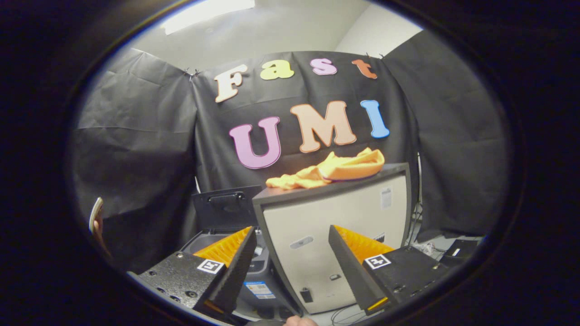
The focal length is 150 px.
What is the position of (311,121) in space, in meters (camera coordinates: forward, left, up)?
(0.736, -0.090, 0.287)

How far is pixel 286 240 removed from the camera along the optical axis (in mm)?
273

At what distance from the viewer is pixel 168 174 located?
0.48 meters

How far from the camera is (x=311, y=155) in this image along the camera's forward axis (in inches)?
30.06

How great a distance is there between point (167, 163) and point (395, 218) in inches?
33.31

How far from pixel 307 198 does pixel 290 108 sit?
0.66 m

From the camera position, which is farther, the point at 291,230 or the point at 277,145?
the point at 277,145

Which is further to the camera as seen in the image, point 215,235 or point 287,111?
point 287,111

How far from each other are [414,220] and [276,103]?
1.49 m

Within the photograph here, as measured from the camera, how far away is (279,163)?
0.78 meters

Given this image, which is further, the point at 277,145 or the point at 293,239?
the point at 277,145

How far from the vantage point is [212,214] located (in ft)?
1.79

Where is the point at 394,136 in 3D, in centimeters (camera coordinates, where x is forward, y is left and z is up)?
(75.1, -62.9, 23.6)

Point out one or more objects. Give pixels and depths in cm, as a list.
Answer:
- washing machine (225, 232): 56.0 cm
- pale boxy cabinet (314, 220): 27.3 cm

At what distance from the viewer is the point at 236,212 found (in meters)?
0.55

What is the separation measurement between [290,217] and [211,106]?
2.895ft

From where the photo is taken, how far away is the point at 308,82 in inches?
30.22

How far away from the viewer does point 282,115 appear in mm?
756
